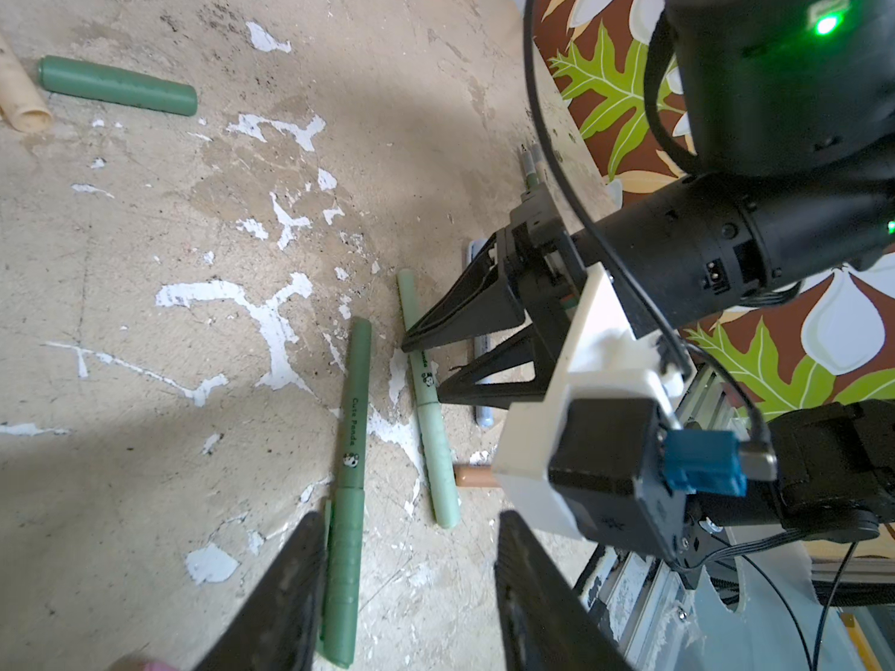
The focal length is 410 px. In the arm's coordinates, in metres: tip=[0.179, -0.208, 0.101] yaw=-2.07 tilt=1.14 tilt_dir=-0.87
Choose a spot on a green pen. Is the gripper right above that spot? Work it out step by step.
Green pen: pixel (343, 573)
Spot straight below the gripper: (257, 555)
Error right in the image ≈ 0.032 m
Error up in the image ≈ -0.006 m
Image right, in the arm's axes = (cos(yaw), sin(yaw)) = (cos(-2.07), sin(-2.07)) = (-0.479, -0.878)
Image up, in the arm's axes = (-sin(yaw), cos(yaw)) = (0.878, -0.479)
Move = error right × image right + error up × image up = 0.032 × (-0.479, -0.878) + (-0.006) × (0.878, -0.479) = (-0.021, -0.025) m
New position = tip + move = (0.179, -0.208) + (-0.021, -0.025) = (0.158, -0.233) m
Length of the move = √((-0.021)² + (-0.025)²) = 0.033 m
Lined up (within 0.02 m)? 0.033 ≥ 0.02, so no
